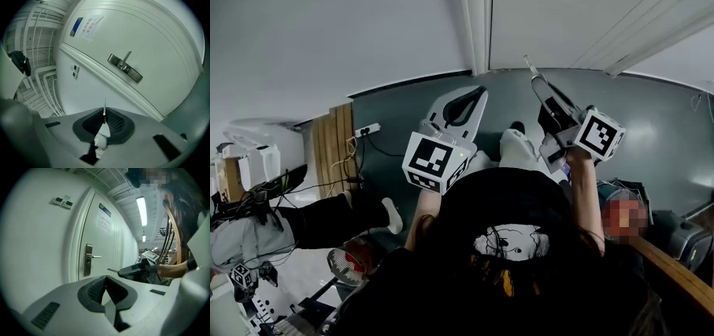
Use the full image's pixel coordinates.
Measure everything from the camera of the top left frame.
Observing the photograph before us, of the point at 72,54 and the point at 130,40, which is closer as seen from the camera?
the point at 130,40

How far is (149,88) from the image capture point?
35.0cm

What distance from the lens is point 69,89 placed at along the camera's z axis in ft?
2.853

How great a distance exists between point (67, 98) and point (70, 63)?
3.281 ft

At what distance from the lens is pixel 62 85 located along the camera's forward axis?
98.2 cm

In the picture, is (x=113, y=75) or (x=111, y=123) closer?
(x=111, y=123)

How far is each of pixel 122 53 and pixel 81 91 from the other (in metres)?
0.715

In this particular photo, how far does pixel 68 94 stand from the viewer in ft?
3.296

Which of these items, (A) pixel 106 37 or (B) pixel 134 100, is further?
(B) pixel 134 100

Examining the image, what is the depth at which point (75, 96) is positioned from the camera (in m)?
0.857

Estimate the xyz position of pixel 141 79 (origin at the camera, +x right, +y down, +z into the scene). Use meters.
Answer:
(0.303, -0.029, 0.361)

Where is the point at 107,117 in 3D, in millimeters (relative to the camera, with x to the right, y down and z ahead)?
(4, 75, 94)

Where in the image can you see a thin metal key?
(105, 106)

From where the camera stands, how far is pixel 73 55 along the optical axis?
50.3cm

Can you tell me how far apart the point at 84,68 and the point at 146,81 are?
63.7cm

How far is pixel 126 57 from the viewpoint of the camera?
29.7 centimetres

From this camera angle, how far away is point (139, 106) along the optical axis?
0.425 m

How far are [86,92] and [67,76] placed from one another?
471mm
